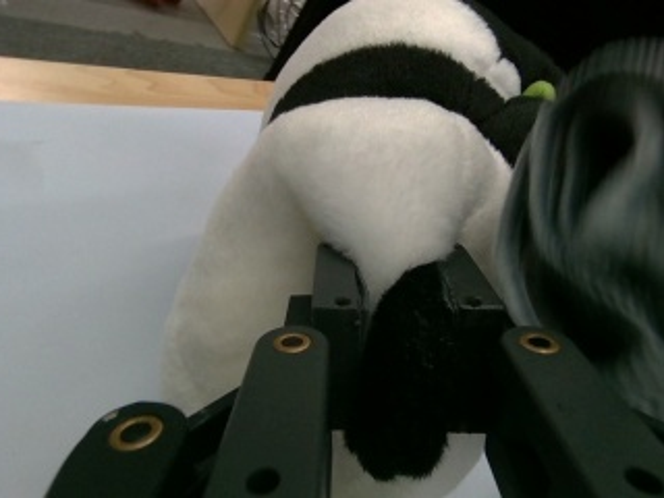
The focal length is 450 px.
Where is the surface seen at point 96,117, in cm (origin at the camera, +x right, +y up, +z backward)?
(-16.1, 9.0, -31.2)

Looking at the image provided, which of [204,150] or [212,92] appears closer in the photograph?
[204,150]

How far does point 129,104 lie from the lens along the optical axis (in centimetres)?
36.5

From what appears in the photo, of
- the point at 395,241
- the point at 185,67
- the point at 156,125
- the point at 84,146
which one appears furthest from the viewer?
the point at 185,67

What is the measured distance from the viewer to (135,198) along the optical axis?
0.938 ft

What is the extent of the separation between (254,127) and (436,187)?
1.099 feet

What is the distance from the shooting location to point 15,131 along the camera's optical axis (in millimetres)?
272

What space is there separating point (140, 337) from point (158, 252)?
5.7cm

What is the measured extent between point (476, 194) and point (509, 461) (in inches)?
2.09

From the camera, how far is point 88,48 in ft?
4.613

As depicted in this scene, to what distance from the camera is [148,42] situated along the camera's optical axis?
1.586 meters

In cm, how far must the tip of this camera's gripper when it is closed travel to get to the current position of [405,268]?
2.1

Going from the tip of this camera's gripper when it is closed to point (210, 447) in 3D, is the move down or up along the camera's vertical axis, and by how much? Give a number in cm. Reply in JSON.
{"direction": "down", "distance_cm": 2.3}

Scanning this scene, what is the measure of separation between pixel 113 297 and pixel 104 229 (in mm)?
45

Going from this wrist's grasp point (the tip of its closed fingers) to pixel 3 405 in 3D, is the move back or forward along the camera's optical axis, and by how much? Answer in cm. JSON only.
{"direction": "forward", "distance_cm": 7.5}

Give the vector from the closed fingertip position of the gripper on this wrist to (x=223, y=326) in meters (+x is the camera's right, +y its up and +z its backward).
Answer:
(-0.044, -0.014, -0.015)

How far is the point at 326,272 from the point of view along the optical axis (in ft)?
0.294

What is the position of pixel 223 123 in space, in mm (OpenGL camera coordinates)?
(-91, 105, -380)

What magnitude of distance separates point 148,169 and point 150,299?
0.103m

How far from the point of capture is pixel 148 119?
0.337 meters

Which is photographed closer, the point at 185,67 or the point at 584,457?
the point at 584,457

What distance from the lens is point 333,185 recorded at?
91 millimetres

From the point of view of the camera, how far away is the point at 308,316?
8.6 centimetres

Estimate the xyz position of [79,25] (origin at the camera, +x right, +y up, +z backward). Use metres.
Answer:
(-0.800, 0.710, -1.452)

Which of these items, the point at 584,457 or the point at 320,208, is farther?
the point at 320,208

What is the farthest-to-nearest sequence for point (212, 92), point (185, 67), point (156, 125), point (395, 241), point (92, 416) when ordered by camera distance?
point (185, 67)
point (212, 92)
point (156, 125)
point (92, 416)
point (395, 241)

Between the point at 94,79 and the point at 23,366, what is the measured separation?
0.834 ft
